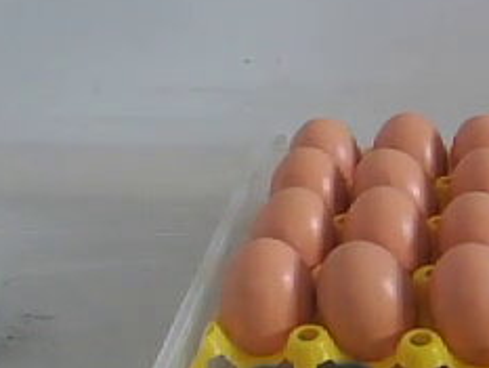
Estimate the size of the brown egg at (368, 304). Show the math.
Actual size ≈ 4.7 cm
Endpoints: (325, 261), (399, 335)
Size in pixels = sqrt((399 - 325)^2 + (335 - 261)^2) = 105 px
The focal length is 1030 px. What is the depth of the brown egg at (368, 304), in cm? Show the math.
Depth = focal length * actual size / size in pixels = 1030 * 4.7 / 105 = 46.1 cm
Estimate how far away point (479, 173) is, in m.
0.521
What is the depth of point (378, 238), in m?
0.467
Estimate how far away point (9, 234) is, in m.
0.648
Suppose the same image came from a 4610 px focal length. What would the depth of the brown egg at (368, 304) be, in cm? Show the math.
Depth = focal length * actual size / size in pixels = 4610 * 4.7 / 105 = 206.4 cm
